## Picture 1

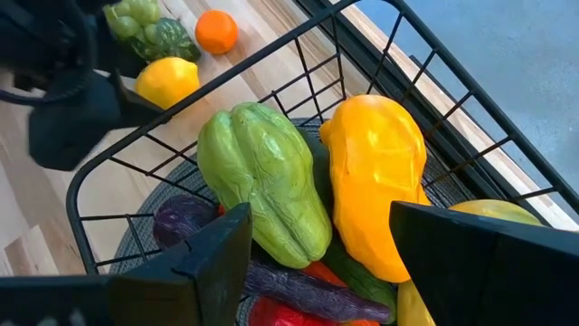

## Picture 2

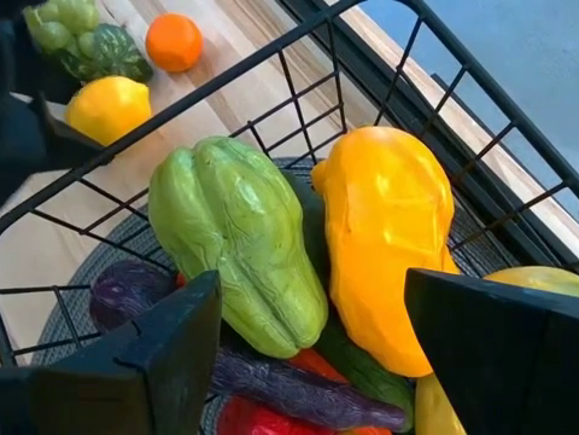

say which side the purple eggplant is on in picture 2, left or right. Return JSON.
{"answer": "left"}

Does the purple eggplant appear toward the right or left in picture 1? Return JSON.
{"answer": "left"}

